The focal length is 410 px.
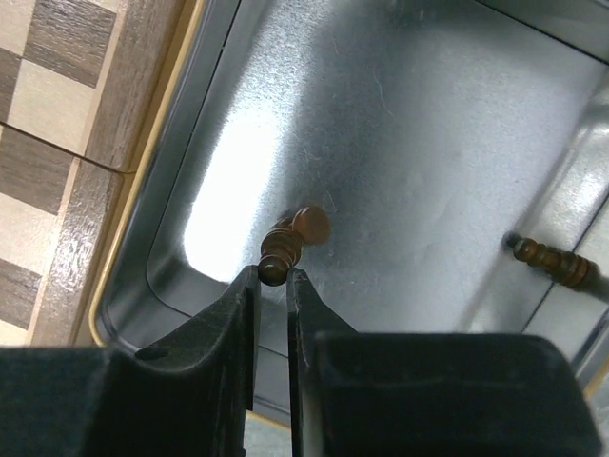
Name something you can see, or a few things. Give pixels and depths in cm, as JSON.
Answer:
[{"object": "smooth metal tin", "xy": [414, 124], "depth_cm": 18.2}]

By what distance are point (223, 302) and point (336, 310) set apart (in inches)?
4.18

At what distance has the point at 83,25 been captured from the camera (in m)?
0.15

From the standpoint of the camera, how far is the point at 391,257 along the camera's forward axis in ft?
0.65

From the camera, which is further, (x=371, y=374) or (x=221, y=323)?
(x=221, y=323)

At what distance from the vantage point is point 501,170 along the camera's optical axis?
0.19m

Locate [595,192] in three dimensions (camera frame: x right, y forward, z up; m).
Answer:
(0.130, 0.187, 0.016)

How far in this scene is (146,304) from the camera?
0.637ft

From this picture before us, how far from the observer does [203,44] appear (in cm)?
16.2

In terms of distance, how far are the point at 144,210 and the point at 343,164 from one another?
8.9cm

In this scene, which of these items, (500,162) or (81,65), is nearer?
(81,65)

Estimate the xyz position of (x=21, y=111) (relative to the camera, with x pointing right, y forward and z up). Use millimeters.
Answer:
(-115, 162, 47)

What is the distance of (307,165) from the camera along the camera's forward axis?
0.19 m

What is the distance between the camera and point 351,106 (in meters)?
0.18

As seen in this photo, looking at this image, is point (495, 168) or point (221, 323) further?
point (495, 168)

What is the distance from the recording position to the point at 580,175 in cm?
18.6

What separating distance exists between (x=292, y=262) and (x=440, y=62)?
106mm

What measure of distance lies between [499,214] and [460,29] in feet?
0.27
